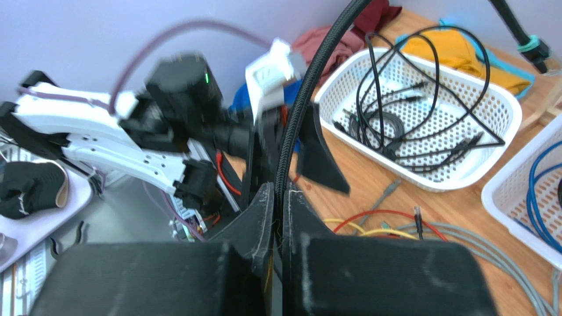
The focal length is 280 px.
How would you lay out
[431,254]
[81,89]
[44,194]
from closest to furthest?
[431,254] → [81,89] → [44,194]

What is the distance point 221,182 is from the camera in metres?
0.69

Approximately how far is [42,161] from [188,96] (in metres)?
0.89

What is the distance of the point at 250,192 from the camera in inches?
11.09

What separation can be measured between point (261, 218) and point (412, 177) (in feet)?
1.52

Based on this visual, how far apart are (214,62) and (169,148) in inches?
18.85

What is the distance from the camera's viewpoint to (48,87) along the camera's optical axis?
408 millimetres

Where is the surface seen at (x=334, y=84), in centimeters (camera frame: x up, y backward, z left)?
(16.8, -65.7, -13.3)

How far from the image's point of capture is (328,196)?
1.970ft

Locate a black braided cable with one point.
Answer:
(310, 79)

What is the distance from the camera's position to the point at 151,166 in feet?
1.67

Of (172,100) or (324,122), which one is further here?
(324,122)

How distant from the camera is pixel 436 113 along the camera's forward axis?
61.6 centimetres

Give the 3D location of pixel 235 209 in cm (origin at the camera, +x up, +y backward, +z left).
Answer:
(-11.8, -64.3, 9.5)

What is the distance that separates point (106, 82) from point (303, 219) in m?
0.73

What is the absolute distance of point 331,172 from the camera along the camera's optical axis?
357mm

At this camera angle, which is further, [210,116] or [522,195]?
[522,195]

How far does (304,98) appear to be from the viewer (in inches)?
4.80
